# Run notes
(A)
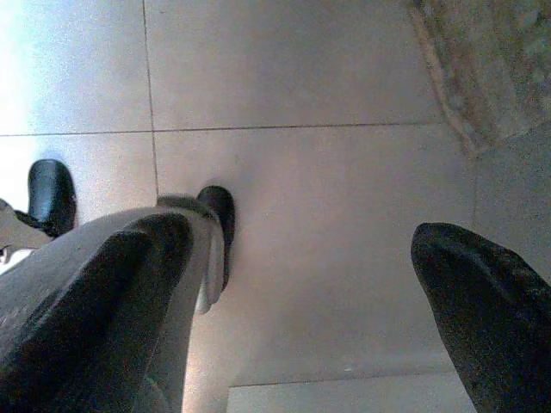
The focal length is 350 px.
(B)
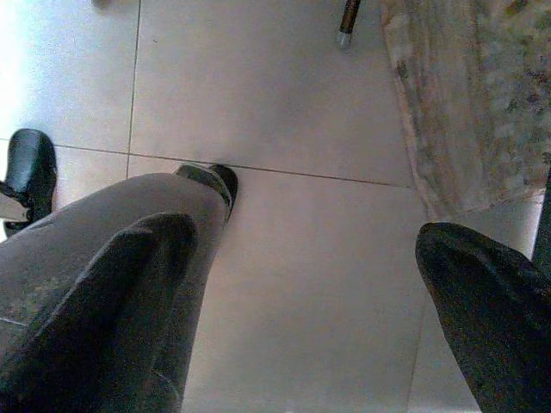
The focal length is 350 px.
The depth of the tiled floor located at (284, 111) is sixty centimetres.
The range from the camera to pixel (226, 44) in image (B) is fifty-seven centimetres.
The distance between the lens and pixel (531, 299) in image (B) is six centimetres.
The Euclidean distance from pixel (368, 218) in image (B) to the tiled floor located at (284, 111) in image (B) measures twenty-five centimetres.
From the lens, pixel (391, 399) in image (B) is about seventy-one centimetres away.
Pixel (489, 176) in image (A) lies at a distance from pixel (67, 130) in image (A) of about seventy-five centimetres.
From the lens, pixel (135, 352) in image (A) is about seven centimetres away.
